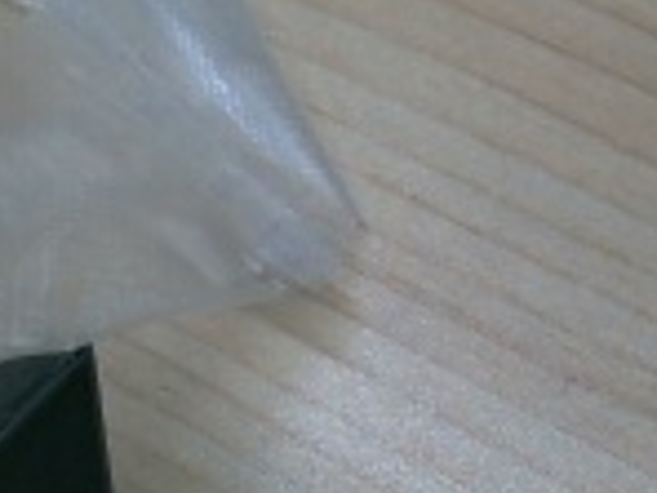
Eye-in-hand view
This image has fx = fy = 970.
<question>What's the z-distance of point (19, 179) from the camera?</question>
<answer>136mm.</answer>
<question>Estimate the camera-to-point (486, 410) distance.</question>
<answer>111mm.</answer>
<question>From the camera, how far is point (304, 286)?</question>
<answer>123mm.</answer>
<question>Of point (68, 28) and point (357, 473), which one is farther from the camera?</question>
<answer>Point (68, 28).</answer>
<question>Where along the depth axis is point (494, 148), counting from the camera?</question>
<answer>129mm.</answer>
